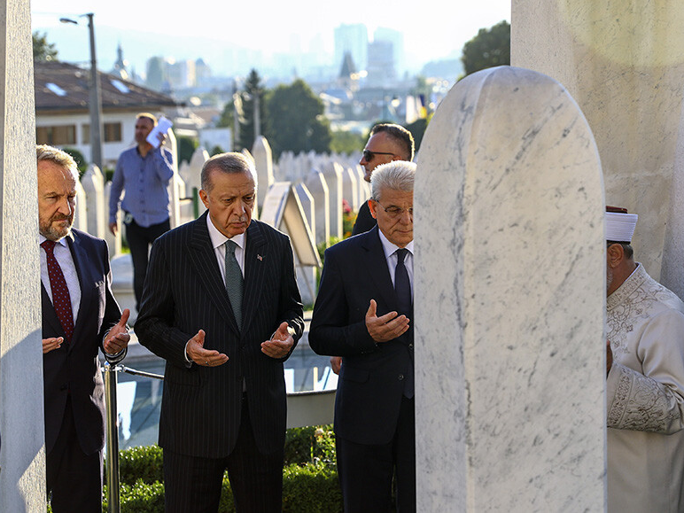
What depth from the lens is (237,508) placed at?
445 centimetres

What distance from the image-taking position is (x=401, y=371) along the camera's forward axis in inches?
171

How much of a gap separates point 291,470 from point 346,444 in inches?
64.4

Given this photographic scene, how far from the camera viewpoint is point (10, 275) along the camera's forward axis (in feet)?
11.7

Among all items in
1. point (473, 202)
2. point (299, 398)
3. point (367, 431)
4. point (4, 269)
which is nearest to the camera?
point (473, 202)

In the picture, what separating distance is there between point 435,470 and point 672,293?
5.33 feet

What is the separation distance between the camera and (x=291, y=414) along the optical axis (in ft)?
22.2

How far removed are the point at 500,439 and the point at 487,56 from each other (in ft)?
130

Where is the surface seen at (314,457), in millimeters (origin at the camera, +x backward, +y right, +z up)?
(-6459, -176, -1317)

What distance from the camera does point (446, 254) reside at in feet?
8.11

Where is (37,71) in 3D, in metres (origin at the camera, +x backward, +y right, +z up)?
(-53.57, -16.40, 9.99)

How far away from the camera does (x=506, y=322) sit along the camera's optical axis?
2448mm

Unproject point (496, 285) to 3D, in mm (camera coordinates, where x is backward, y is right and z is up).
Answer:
(-2423, 381, -72)

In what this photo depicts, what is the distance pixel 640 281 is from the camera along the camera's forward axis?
149 inches

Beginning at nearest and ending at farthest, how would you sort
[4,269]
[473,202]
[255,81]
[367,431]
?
[473,202]
[4,269]
[367,431]
[255,81]

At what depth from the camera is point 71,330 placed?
4508 mm

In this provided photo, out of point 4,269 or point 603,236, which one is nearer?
point 603,236

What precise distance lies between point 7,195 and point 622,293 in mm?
2311

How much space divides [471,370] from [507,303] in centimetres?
19

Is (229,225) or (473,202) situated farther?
(229,225)

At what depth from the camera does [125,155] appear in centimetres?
1098

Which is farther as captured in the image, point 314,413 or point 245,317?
point 314,413

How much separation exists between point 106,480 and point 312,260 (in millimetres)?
6614
